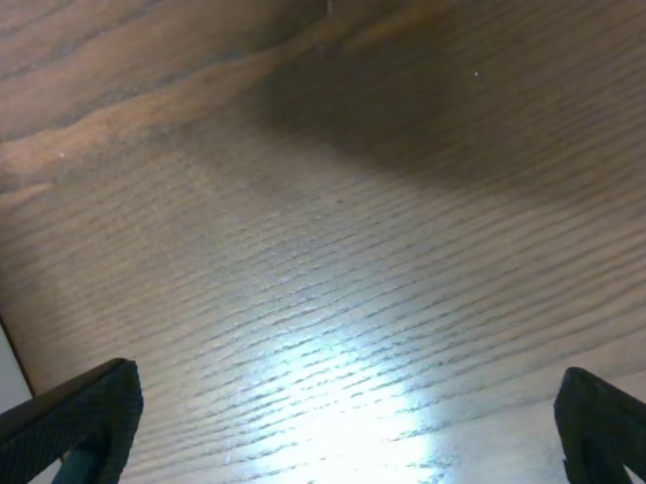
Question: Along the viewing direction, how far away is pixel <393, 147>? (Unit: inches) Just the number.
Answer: 6.8

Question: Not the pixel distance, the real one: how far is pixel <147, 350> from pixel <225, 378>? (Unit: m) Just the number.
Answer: 0.037

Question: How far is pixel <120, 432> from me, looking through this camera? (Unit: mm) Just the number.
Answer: 92

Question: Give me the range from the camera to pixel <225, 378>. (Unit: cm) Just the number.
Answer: 19.5

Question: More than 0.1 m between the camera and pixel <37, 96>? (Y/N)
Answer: Y

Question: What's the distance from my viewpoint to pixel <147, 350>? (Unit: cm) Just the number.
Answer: 19.7

